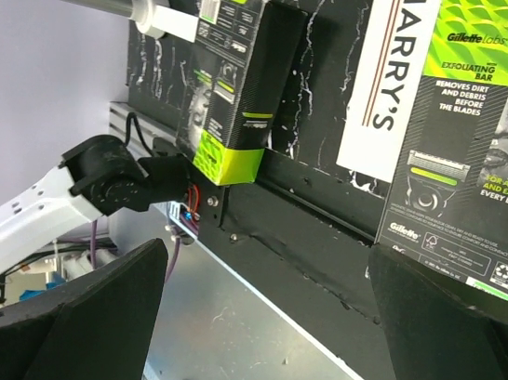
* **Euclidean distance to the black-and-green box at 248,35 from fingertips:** 23.7 cm.
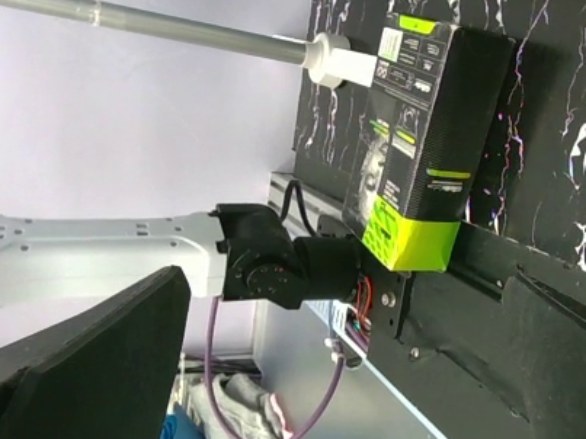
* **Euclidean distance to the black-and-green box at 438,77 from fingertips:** 26.5 cm.
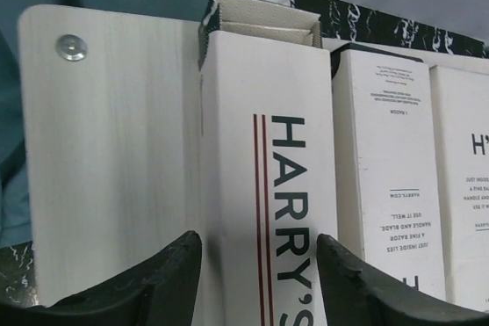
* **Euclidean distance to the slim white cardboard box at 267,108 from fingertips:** 5.6 cm.
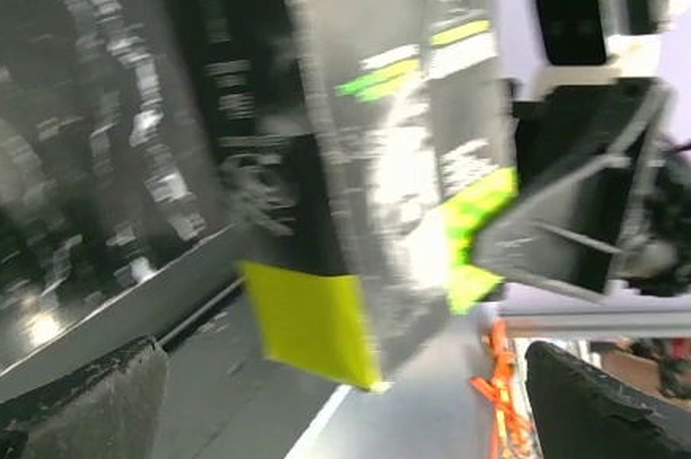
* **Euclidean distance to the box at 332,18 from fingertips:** 8.6 cm.
